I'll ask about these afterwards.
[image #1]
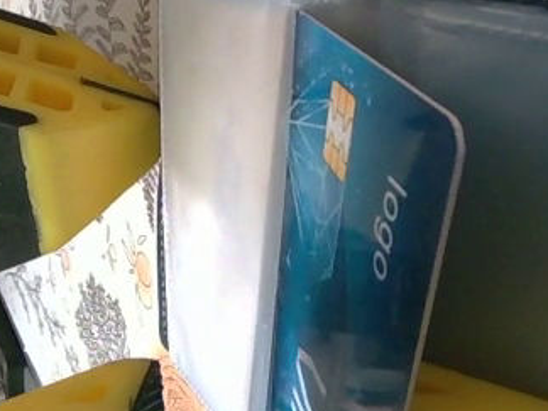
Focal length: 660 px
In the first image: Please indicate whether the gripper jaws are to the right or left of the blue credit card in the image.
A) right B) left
B)
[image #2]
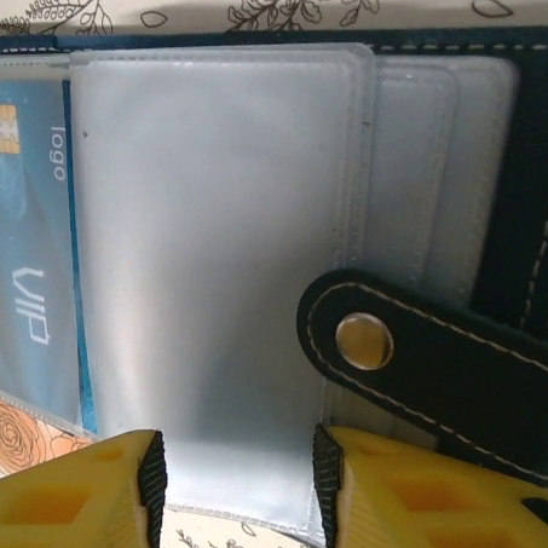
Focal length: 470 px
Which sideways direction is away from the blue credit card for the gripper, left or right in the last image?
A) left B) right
B)
